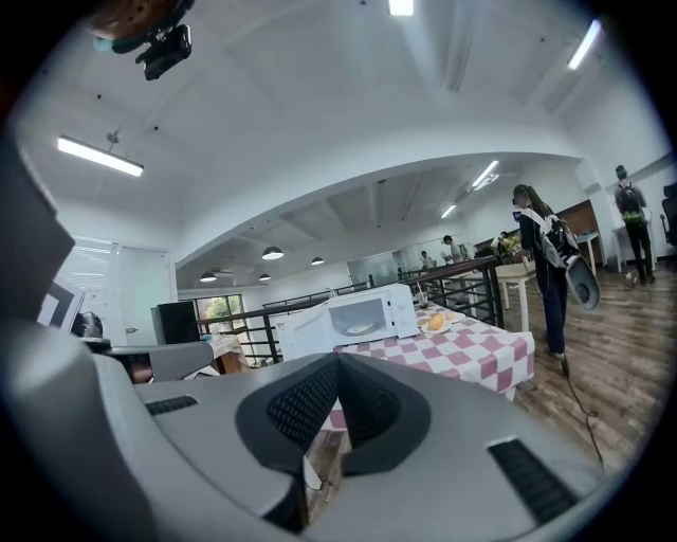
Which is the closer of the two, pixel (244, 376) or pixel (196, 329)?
When pixel (244, 376) and pixel (196, 329) are compared by distance to the camera, the closer is pixel (244, 376).

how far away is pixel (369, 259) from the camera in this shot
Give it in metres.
The distance between the lens and pixel (369, 259) is 4.98 metres.

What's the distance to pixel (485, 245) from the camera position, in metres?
The z-distance from the camera to pixel (485, 245) is 3.67 metres.

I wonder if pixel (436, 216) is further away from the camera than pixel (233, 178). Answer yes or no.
Yes.

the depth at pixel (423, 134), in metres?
From where the picture was taken, pixel (423, 134) is about 1.34 metres away.

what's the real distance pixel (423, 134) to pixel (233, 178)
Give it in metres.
Pixel (423, 134) and pixel (233, 178) are 2.59 metres apart.

